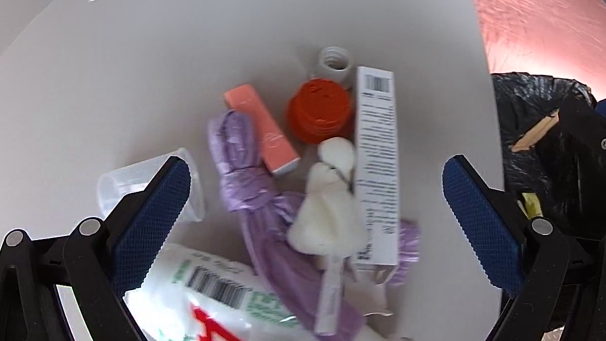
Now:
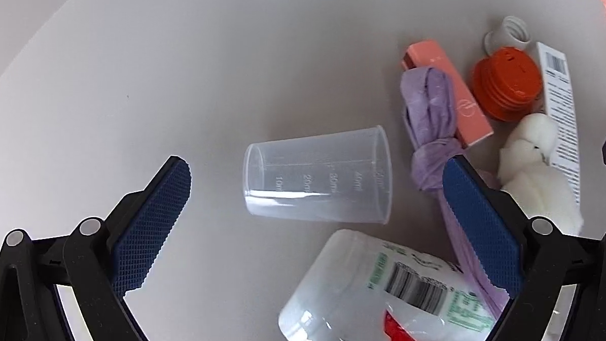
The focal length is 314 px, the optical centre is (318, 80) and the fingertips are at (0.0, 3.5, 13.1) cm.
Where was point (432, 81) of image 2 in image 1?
[230, 124]
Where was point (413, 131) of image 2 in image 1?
[219, 165]
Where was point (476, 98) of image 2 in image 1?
[285, 129]
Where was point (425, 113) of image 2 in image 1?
[223, 151]
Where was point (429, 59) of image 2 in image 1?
[240, 102]
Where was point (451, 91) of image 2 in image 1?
[251, 128]
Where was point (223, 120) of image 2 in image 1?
[93, 157]
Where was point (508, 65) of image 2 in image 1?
[312, 96]
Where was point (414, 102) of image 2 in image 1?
[213, 142]
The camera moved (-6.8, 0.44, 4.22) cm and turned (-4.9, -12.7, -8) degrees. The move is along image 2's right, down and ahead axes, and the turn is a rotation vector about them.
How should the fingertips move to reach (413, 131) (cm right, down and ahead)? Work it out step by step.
In image 1: (219, 165)
Lens distortion: too large to triangulate
Estimated depth ≈ 14.1 cm
Right of the camera ≈ 4.4 cm
Down from the camera ≈ 2.4 cm
From the fingertips = (right, down, depth) - fingertips = (4.4, 2.4, 14.1) - (0.0, 3.5, 13.1) = (4.4, -1.1, 1.0) cm
Would the fingertips close on that exact spot? maybe
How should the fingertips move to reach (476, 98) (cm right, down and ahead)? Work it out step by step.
In image 1: (285, 129)
Lens distortion: too large to triangulate
Estimated depth ≈ 16.7 cm
Right of the camera ≈ 9.3 cm
Down from the camera ≈ 1.0 cm
From the fingertips = (right, down, depth) - fingertips = (9.3, 1.0, 16.7) - (0.0, 3.5, 13.1) = (9.3, -2.5, 3.6) cm
Would the fingertips close on that exact spot? no
